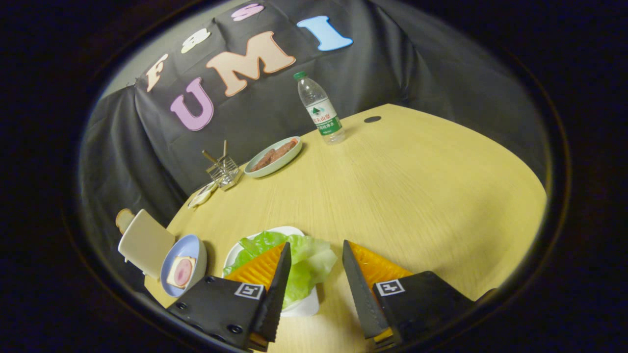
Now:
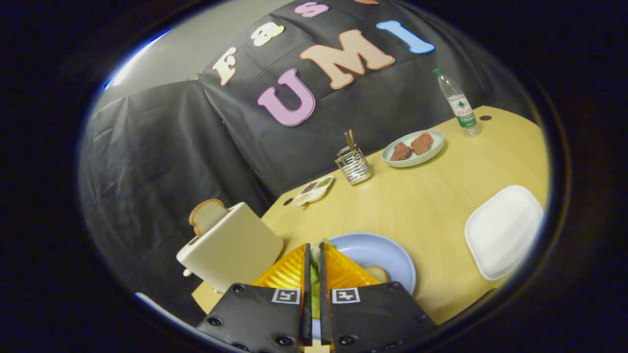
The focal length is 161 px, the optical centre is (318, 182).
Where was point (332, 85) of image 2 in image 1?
[227, 92]
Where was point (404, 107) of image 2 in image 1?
[291, 109]
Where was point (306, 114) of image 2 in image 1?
[206, 120]
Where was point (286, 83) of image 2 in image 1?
[192, 91]
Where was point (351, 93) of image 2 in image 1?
[246, 98]
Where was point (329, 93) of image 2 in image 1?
[227, 99]
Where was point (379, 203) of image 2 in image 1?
[225, 211]
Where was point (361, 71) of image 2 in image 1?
[255, 76]
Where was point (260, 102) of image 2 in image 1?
[172, 109]
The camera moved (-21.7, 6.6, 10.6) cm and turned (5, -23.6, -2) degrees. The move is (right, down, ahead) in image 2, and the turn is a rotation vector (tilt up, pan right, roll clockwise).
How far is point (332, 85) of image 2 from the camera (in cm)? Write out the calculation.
Same point in image 1: (227, 92)
Lens distortion: too large to triangulate
Estimated depth ≈ 63.0 cm
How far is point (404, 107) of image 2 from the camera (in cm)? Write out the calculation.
Same point in image 1: (291, 109)
Lens distortion: too large to triangulate
Estimated depth ≈ 57.5 cm
